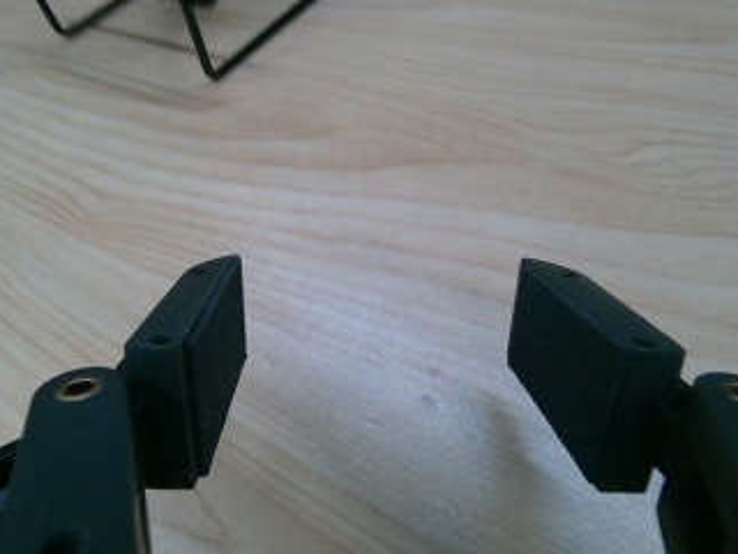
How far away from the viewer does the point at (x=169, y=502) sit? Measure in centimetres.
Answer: approx. 11.1 cm
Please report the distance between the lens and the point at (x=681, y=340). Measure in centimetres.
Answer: approx. 12.5 cm
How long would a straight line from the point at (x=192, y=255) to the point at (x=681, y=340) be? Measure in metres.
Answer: approx. 0.136 m
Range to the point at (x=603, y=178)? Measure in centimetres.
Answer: approx. 15.9 cm
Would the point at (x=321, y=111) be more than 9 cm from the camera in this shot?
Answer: yes
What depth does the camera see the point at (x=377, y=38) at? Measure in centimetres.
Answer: approx. 22.3 cm
